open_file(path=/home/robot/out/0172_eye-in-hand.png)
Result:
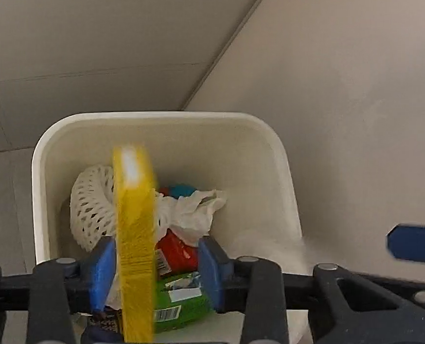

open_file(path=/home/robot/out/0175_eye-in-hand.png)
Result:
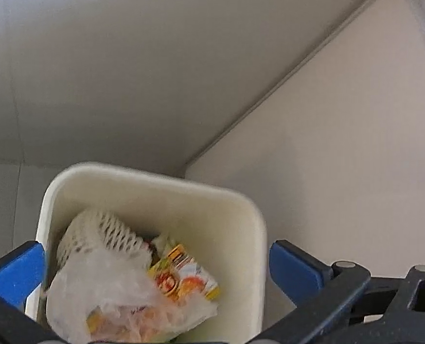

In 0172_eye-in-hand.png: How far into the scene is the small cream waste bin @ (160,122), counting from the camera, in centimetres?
28.0
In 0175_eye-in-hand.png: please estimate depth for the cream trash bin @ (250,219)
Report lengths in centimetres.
34.3
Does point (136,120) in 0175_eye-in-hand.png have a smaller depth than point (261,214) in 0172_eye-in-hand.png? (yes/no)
No
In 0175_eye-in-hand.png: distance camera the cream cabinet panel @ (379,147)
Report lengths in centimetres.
29.9
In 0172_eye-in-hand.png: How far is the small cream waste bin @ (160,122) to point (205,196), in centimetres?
10.3
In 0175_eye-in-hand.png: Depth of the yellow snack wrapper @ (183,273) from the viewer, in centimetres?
34.5
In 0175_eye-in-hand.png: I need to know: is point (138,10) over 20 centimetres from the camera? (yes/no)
Yes
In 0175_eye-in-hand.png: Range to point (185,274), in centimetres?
34.5
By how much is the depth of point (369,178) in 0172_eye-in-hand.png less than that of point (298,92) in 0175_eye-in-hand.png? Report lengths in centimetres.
11.1
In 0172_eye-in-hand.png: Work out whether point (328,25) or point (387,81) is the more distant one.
point (328,25)
